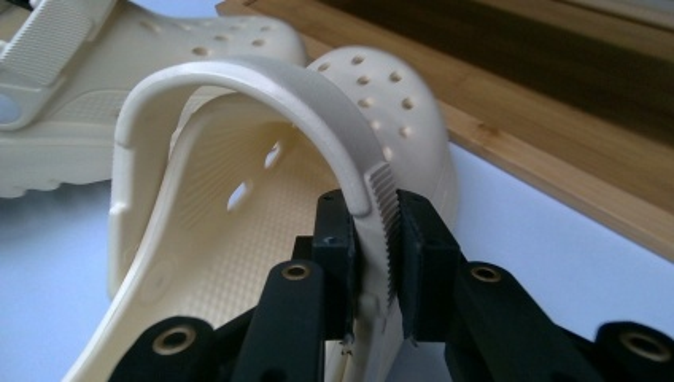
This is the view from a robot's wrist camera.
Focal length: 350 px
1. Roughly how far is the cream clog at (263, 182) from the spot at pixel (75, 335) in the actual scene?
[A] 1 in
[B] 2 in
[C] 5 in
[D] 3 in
[C] 5 in
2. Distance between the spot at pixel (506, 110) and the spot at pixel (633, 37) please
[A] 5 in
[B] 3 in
[A] 5 in
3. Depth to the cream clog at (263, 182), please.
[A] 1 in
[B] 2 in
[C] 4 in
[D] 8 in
[D] 8 in
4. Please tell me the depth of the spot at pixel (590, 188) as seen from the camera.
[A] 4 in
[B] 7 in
[B] 7 in
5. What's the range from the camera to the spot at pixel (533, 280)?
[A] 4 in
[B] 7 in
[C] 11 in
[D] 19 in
[B] 7 in
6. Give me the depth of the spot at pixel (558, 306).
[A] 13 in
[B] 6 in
[B] 6 in
